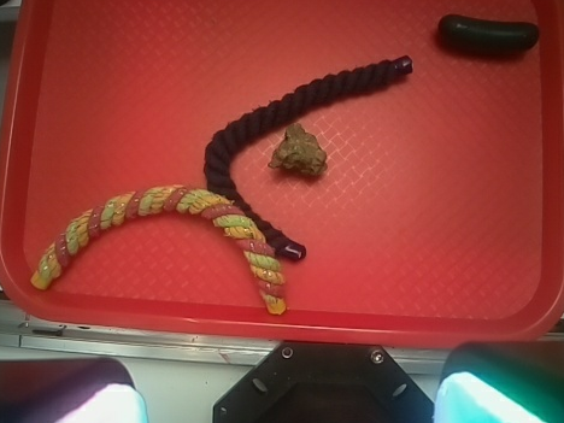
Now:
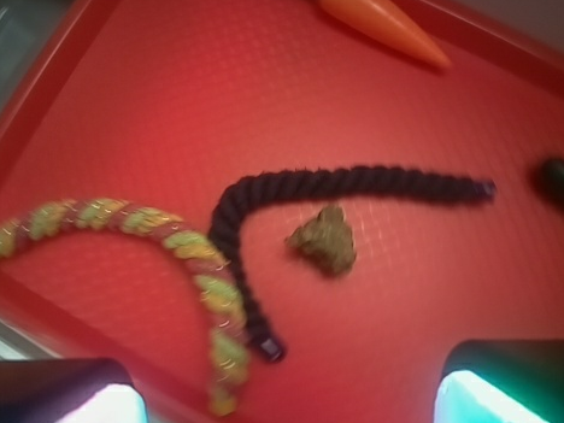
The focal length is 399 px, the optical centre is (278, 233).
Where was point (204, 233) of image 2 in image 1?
[204, 188]
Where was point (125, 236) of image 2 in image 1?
[144, 219]
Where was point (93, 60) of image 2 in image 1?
[49, 94]
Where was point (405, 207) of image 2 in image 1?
[349, 104]
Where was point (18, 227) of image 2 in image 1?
[55, 249]
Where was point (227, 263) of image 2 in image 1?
[232, 202]
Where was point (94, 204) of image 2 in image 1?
[108, 204]
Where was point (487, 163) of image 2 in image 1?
[398, 43]
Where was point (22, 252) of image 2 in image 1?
[67, 268]
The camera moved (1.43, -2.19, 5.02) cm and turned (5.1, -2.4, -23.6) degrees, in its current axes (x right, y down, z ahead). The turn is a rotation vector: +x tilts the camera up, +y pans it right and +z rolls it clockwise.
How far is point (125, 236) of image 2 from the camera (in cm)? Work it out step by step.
Match in image 1: (144, 219)
Lens distortion: small
With the camera's turn undone = (144, 219) rotated by (-5.1, 2.4, 23.6) degrees = (172, 205)
Parallax in x = 172 - 125 = 47 px
Pixels from centre = 172 - 278 = -106 px
Depth = (focal length × move right - pixels from centre × move ahead) / parallax = (399 × 1.43 - (-106) × 5.02) / 47 = (570.57 - (-532.12)) / 47 = 1102.69 / 47 = 23.5 cm
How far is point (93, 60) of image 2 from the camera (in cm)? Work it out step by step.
Match in image 1: (49, 94)
Lens distortion: too large to triangulate
Depth ≈ 26.0 cm
